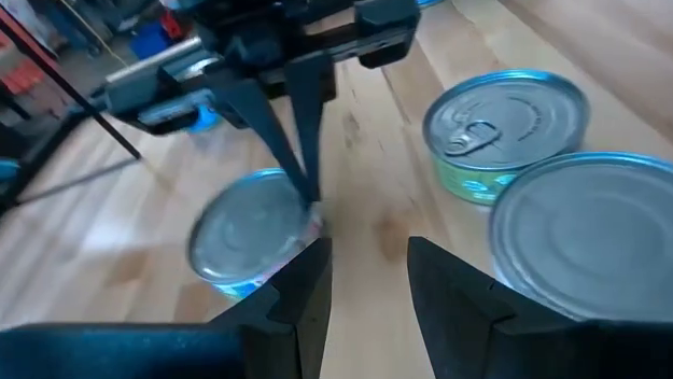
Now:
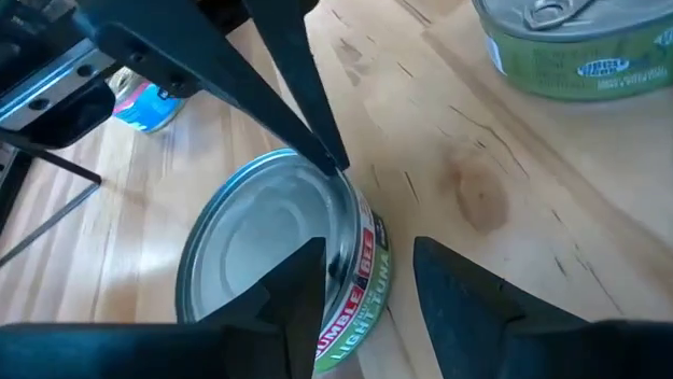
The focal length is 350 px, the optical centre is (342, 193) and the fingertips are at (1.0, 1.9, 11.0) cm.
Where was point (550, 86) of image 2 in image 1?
[452, 187]
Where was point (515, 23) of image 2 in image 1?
[438, 146]
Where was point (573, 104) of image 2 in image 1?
[462, 201]
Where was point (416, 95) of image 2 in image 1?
[382, 166]
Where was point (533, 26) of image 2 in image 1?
[445, 151]
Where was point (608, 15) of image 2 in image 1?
[485, 157]
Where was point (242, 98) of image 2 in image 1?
[270, 144]
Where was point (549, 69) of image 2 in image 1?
[451, 178]
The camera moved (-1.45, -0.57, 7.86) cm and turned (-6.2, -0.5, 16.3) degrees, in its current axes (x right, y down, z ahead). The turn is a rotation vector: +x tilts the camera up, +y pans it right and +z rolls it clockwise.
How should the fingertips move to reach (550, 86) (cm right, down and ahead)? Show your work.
In image 1: (452, 187)
Lens distortion: small
Without the rotation = (452, 187) rotated by (6.2, 0.5, -16.3) degrees = (445, 118)
Shift in x = 445 - 550 = -105 px
Pixels from centre = 445 - 342 = 103 px
Depth = (focal length * move right - pixels from centre * move ahead) / shift = (350 * (-1.45) - 103 * 7.86) / (-105) = (-507.5 - 809.58) / (-105) = -1317.08 / (-105) = 12.5 cm
Right of the camera = (x - centre x) * depth / focal length = (550 - 342) * 12.5 / 350 = 7.4 cm
Down from the camera = (y - centre y) * depth / focal length = (86 - 193) * 12.5 / 350 = -3.8 cm
From the fingertips = (right, down, depth) - fingertips = (7.4, -3.8, 12.5) - (1.0, 1.9, 11.0) = (6.4, -5.7, 1.5) cm
Between the fingers? no
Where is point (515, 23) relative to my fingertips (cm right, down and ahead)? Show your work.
In image 1: (438, 146)
Lens distortion: small
Without the rotation = (438, 146) rotated by (6.2, 0.5, -16.3) degrees = (421, 81)
Shift in x = 421 - 515 = -94 px
Pixels from centre = 421 - 342 = 79 px
Depth = (focal length * move right - pixels from centre * move ahead) / shift = (350 * (-1.45) - 79 * 7.86) / (-94) = (-507.5 - 620.94) / (-94) = -1128.44 / (-94) = 12.0 cm
Right of the camera = (x - centre x) * depth / focal length = (515 - 342) * 12.0 / 350 = 5.9 cm
Down from the camera = (y - centre y) * depth / focal length = (23 - 193) * 12.0 / 350 = -5.8 cm
From the fingertips = (right, down, depth) - fingertips = (5.9, -5.8, 12.0) - (1.0, 1.9, 11.0) = (4.9, -7.7, 1.0) cm
Between the fingers? no
